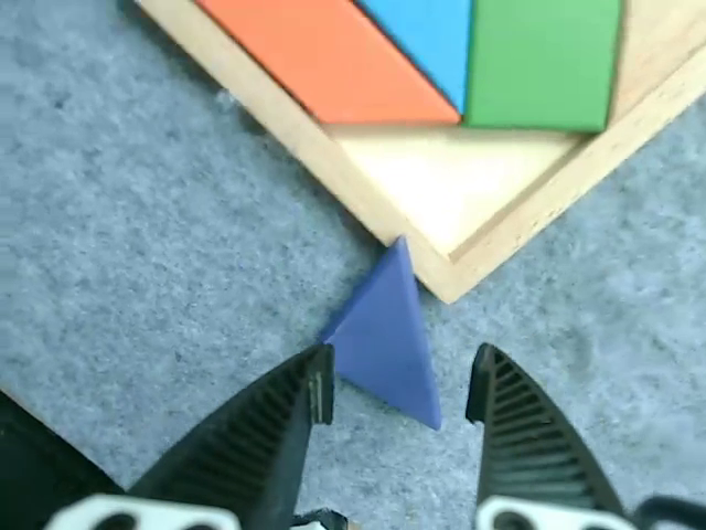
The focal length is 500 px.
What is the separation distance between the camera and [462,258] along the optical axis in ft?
0.448

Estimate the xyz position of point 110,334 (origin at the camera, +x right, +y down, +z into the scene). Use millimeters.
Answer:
(-78, 21, 153)

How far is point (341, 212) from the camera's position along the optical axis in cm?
14.1

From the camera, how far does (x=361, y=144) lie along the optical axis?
0.439ft

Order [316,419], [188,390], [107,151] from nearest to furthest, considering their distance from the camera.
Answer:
[316,419] < [107,151] < [188,390]

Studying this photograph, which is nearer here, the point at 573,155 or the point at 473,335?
the point at 573,155

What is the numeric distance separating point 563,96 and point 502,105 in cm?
1.5

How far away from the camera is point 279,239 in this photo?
0.144 m

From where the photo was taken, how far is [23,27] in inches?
5.01

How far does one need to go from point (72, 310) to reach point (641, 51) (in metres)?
0.171

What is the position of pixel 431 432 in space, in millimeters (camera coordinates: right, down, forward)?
(22, 54, 162)

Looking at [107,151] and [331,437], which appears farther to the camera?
[331,437]

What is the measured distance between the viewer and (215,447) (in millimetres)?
88

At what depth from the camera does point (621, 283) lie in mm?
146

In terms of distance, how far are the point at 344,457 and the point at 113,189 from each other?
0.109 metres

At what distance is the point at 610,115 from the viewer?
0.408 feet

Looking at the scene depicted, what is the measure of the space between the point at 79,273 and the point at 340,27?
10.2 cm

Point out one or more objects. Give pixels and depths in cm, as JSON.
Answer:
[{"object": "tray", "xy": [528, 221], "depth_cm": 13.3}, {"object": "dark blue triangle", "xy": [386, 337], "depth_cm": 14.2}]
